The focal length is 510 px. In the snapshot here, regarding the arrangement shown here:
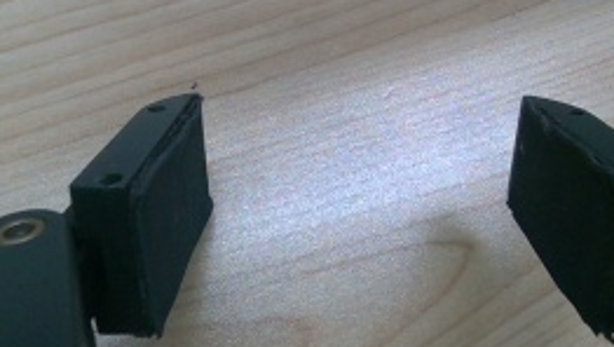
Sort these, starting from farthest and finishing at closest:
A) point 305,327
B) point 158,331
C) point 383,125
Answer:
point 383,125 → point 305,327 → point 158,331

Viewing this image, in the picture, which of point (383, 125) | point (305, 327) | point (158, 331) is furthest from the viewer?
point (383, 125)

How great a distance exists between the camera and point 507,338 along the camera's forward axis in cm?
10.4

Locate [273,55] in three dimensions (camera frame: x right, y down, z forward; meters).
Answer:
(-0.008, -0.030, 0.127)

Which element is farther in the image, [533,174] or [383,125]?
[383,125]

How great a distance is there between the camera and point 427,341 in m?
0.103

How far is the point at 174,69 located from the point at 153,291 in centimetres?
6.5

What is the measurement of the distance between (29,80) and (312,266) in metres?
0.077

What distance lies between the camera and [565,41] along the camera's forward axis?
0.140 meters

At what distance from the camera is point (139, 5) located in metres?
0.129

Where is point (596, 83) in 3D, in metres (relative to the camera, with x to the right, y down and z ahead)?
(0.080, -0.025, 0.135)

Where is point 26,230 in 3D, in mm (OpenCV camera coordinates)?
(-38, 8, 71)

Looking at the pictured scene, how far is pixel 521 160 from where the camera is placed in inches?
3.76

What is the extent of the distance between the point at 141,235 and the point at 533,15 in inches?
4.99

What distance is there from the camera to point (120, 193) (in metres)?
0.067

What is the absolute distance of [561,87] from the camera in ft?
0.436

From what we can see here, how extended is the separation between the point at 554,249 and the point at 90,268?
0.073m

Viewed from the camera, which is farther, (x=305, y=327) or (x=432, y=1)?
(x=432, y=1)

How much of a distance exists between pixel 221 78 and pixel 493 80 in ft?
0.231

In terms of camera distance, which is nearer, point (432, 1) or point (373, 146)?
point (373, 146)

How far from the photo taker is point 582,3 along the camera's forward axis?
0.147m

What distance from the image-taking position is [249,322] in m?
0.101

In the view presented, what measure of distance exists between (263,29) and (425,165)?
54 mm
